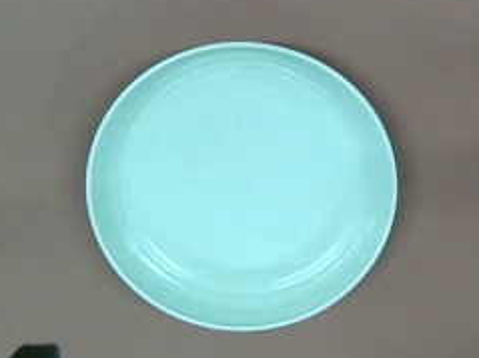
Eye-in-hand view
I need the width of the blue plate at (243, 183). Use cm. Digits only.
19.8
